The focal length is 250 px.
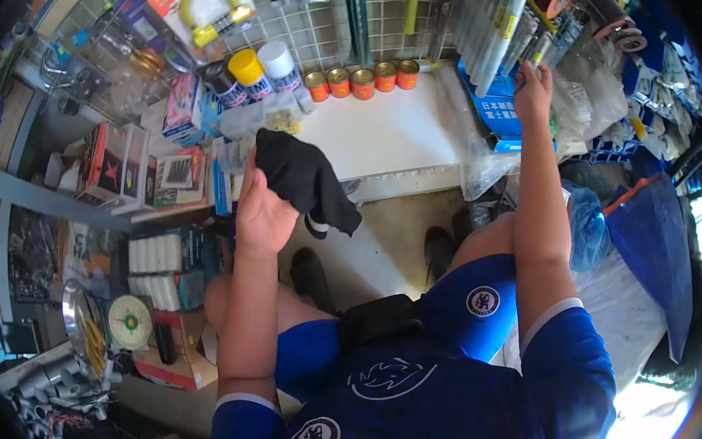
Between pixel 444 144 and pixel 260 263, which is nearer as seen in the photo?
pixel 260 263

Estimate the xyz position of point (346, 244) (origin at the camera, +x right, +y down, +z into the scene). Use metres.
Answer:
(-0.018, 0.096, 0.949)

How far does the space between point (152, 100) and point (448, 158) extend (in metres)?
0.812

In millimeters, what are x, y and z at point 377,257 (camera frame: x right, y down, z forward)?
(95, 139, 907)

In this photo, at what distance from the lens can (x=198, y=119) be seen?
474 millimetres

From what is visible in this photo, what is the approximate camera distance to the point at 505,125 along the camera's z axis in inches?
19.71

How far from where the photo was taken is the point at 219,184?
557mm

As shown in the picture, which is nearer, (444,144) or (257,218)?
(257,218)

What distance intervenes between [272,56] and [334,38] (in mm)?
167

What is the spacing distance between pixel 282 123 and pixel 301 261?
1.699ft

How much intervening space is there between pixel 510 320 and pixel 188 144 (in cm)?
87.4

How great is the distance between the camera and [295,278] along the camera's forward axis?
0.854 m

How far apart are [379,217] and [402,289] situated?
0.897ft

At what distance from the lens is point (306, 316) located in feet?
1.550

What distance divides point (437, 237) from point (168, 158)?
887 mm

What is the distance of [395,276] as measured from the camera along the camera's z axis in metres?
0.886

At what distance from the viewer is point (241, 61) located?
40.3 centimetres

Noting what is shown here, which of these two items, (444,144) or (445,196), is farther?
(445,196)

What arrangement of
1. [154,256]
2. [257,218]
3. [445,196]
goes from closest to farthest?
[257,218] → [154,256] → [445,196]

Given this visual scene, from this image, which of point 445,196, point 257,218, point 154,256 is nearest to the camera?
point 257,218

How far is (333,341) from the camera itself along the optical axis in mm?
452

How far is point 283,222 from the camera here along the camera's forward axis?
0.337 metres

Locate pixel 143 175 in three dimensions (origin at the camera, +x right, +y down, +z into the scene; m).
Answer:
(-0.593, -0.127, 0.530)
